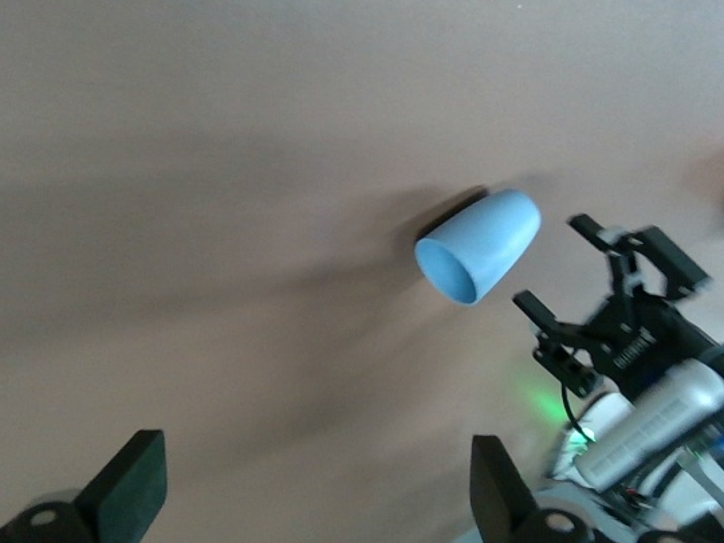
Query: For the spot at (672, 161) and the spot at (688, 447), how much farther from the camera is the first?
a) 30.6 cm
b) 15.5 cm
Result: a)
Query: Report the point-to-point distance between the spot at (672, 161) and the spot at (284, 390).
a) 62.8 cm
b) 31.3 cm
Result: a)
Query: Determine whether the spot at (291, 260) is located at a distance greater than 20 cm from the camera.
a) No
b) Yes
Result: b)
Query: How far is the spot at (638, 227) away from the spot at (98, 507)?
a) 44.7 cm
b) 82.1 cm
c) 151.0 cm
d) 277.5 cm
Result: b)
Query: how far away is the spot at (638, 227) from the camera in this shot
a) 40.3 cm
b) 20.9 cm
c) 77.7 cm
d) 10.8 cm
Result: c)
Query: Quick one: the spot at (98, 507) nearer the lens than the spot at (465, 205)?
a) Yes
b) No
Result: a)
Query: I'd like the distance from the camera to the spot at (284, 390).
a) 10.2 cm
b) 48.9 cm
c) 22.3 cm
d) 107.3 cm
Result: b)
